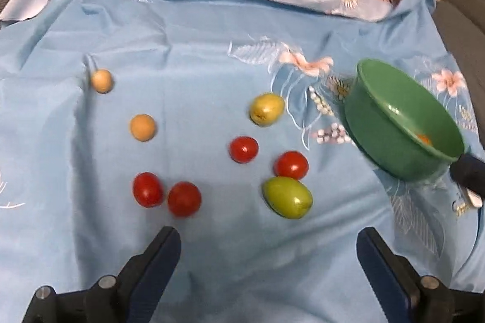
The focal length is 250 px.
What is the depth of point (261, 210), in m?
0.224
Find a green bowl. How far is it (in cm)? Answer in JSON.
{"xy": [387, 137], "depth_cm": 27.4}
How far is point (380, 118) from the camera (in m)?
0.271
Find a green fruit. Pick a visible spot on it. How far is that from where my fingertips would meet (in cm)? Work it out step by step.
Where the fingertips would meet: at (271, 228), depth ≈ 13.1 cm
Green fruit: at (288, 197), depth ≈ 21.3 cm
Forward = object depth - fingertip depth = 21.3 - 13.1 = 8.2 cm
Right of the fingertips ≈ 1.4 cm
Down from the fingertips ≈ -0.5 cm
Distance = √(forward² + right² + down²) = √(8.2² + 1.4² + (-0.5)²) = 8.3 cm
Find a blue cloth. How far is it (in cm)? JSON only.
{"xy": [267, 316], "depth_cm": 15.6}
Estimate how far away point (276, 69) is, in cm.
34.9
